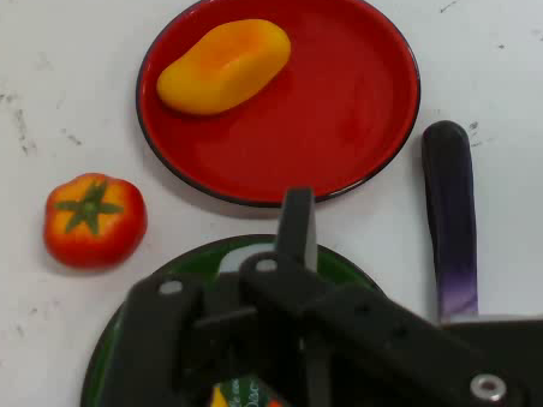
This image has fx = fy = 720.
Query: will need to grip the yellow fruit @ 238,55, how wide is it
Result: The estimated width of the yellow fruit @ 238,55 is 6.5 cm.
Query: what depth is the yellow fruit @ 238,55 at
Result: Relative to the camera, the yellow fruit @ 238,55 sits at a depth of 60.9 cm.
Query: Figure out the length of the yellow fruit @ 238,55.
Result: Judging from the image, the yellow fruit @ 238,55 is about 11.2 cm long.
